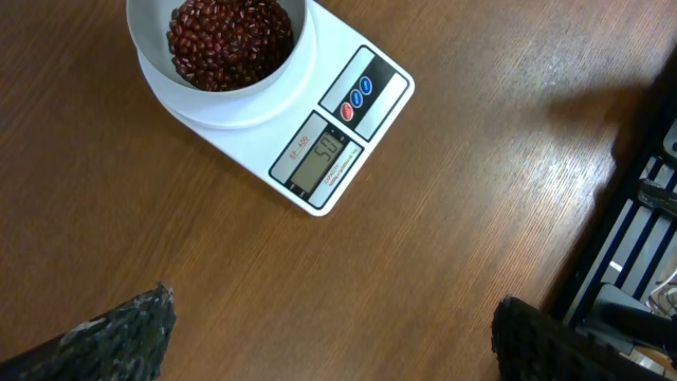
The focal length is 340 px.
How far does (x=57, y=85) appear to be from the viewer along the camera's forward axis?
30.7 centimetres

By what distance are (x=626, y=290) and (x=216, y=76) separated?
40.2cm

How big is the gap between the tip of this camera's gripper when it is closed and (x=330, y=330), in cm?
23.3

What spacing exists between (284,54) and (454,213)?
20.6 centimetres

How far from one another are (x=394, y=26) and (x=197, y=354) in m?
0.351

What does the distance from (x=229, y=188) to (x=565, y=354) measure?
284mm

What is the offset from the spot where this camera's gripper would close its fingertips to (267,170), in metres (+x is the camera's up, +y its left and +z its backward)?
(0.051, 0.060, -0.196)

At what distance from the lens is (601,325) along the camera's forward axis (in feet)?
0.982

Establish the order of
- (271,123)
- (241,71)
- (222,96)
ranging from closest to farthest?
1. (222,96)
2. (241,71)
3. (271,123)

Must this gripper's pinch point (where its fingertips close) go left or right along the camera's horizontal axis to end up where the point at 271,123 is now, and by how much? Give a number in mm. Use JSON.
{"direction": "left", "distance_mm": 57}

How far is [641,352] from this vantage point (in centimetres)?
30.1

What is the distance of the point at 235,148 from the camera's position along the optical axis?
28.8 centimetres

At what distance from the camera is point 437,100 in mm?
328

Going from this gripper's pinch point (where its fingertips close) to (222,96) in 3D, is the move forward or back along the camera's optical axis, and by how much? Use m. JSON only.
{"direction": "forward", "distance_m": 0.148}

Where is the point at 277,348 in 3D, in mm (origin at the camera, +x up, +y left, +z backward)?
(-141, 55, -305)

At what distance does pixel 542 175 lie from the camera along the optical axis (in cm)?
33.1

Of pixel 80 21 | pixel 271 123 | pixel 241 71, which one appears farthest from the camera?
pixel 80 21

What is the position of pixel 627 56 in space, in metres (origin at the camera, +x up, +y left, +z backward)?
(0.136, -0.292, -0.344)

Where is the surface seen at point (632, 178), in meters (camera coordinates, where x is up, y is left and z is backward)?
(0.012, -0.279, -0.323)

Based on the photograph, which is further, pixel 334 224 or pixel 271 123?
pixel 334 224

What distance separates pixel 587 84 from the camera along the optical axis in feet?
1.114

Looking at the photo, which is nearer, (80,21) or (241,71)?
(241,71)

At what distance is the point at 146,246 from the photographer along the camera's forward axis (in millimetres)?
303

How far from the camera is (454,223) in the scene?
322 millimetres

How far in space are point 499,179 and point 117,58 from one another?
373mm

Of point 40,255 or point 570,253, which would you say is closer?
point 40,255

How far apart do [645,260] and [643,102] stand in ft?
0.521
